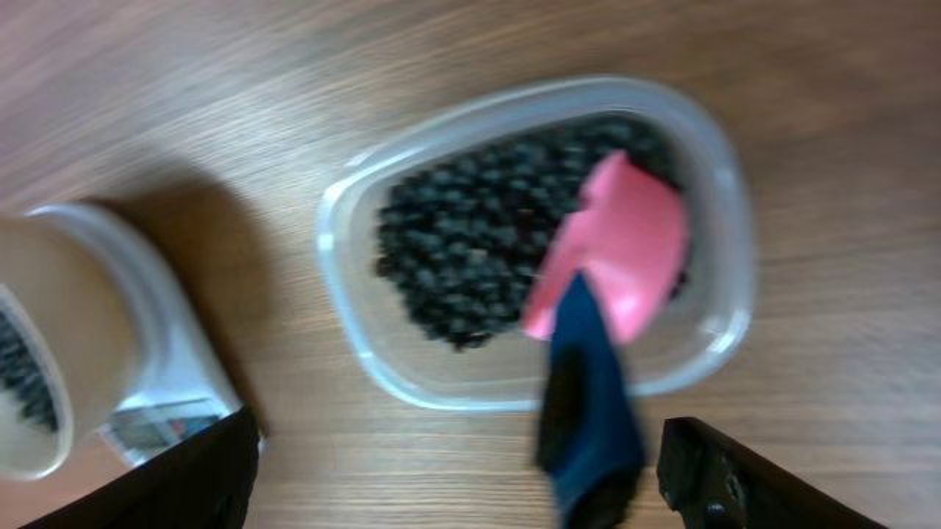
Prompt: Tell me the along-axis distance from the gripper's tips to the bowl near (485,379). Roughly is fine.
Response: 16 cm.

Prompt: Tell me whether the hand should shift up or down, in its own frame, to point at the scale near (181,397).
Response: Down.

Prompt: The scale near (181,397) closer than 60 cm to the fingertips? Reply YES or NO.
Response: YES.

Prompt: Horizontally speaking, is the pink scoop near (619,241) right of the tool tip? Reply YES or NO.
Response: YES.

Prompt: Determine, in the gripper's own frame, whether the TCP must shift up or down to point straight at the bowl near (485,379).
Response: Down.

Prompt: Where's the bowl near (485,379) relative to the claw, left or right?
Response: Right.

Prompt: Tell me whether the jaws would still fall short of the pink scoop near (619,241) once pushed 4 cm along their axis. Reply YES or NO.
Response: YES.

